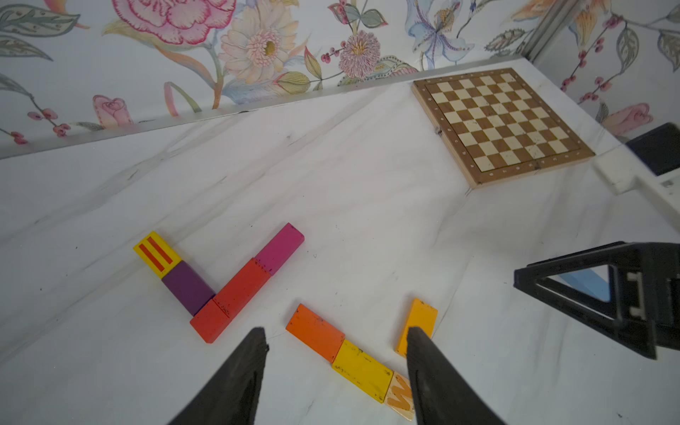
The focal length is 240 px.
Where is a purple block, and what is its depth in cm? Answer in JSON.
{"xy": [182, 281], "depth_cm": 27.4}
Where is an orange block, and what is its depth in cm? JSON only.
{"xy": [308, 326], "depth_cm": 25.8}
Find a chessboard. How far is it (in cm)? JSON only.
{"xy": [506, 137], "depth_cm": 41.4}
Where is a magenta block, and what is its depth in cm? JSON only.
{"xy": [289, 238], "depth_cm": 30.5}
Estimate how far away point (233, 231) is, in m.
0.32
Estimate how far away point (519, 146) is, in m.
0.41
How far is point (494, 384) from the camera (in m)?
0.26
